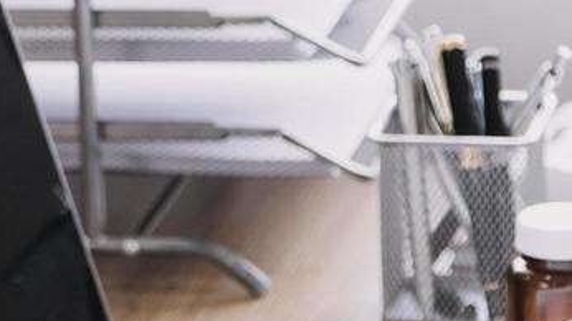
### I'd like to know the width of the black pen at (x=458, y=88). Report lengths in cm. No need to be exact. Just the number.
1

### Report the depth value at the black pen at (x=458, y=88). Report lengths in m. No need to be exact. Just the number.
1.48

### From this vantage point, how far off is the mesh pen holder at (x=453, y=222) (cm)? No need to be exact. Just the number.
147

